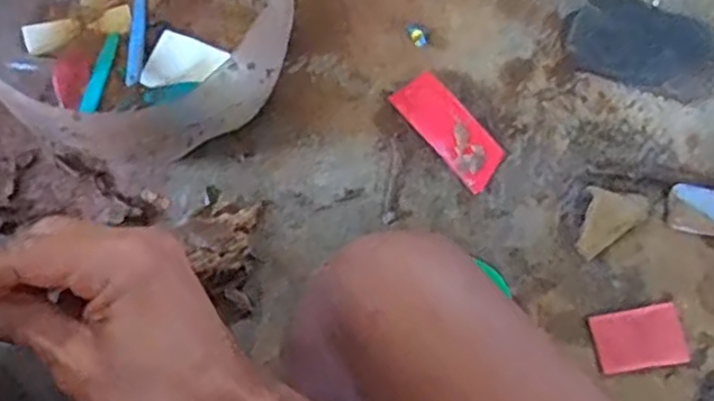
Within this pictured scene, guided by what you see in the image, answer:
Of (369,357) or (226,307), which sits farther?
(226,307)

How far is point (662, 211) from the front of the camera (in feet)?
2.054

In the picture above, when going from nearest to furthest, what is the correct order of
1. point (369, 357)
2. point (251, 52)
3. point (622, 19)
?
1. point (369, 357)
2. point (251, 52)
3. point (622, 19)

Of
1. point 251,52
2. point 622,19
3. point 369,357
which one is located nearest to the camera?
point 369,357

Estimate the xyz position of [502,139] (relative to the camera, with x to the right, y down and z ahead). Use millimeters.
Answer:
(125, -53, 644)

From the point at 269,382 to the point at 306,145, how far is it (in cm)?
31.7

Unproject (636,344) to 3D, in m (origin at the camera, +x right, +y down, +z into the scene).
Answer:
(0.219, 0.112, 0.586)

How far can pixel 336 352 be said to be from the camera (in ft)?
1.397

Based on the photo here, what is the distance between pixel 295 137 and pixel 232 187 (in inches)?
2.71

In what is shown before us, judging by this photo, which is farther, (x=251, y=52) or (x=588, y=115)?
(x=588, y=115)

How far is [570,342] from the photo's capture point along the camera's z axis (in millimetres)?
599

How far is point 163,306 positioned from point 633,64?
471 mm

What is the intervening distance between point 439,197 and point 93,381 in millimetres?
361

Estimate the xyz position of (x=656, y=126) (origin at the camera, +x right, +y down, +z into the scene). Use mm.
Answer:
(261, -65, 647)

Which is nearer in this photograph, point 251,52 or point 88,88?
point 251,52

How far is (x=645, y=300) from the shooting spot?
60.4 cm

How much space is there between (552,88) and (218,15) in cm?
30.3

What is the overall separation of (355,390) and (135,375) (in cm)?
14.5

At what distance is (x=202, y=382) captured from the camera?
0.328m

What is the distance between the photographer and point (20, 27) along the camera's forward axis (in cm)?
63.8

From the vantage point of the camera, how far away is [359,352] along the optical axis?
1.378ft

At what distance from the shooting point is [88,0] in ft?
2.168

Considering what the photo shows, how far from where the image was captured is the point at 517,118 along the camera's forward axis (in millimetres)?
649
